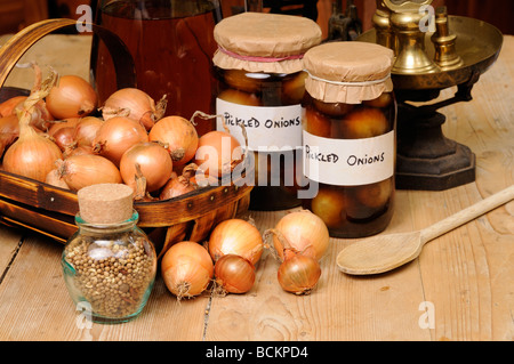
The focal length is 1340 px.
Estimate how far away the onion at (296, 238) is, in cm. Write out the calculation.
Endpoints: (263, 236), (329, 236)
Physical size: about 5.2 cm
Size in pixels = 329 - 263 = 66 px
Distance = focal length * physical size / size in pixels = 1340 * 5.2 / 66 = 105.6 cm
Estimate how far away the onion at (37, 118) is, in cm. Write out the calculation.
Endpoints: (18, 103), (50, 125)
Physical size: about 3.3 cm
Size in pixels = sqrt((50 - 18)^2 + (125 - 103)^2) = 39 px
Distance = focal length * physical size / size in pixels = 1340 * 3.3 / 39 = 113.4 cm
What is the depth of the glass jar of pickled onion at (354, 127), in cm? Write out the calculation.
Endpoints: (348, 42), (348, 238)
Physical size: about 15.7 cm
Size in pixels = 238 - 42 = 196 px
Distance = focal length * physical size / size in pixels = 1340 * 15.7 / 196 = 107.3 cm
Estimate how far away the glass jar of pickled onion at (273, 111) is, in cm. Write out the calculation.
Endpoints: (268, 13), (259, 210)
Physical size: about 16.4 cm
Size in pixels = sqrt((268 - 259)^2 + (210 - 13)^2) = 197 px
Distance = focal length * physical size / size in pixels = 1340 * 16.4 / 197 = 111.6 cm
